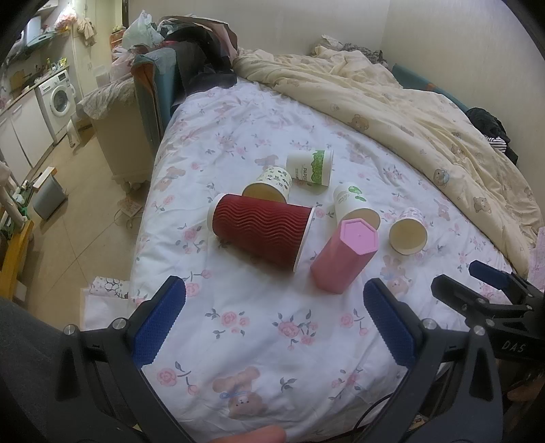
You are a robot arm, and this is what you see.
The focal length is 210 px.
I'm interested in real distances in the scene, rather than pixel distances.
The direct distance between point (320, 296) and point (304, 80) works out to 0.731 m.
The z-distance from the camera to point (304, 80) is 0.651 m.
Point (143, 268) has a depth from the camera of 0.233 m.
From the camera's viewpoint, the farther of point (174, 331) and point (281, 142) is point (281, 142).
